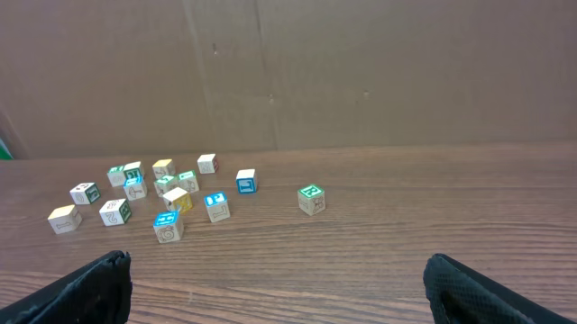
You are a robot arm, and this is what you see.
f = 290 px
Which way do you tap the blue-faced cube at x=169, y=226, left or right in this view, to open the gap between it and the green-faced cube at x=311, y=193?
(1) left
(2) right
1
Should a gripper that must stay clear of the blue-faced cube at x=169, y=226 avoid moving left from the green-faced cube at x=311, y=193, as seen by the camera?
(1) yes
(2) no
1
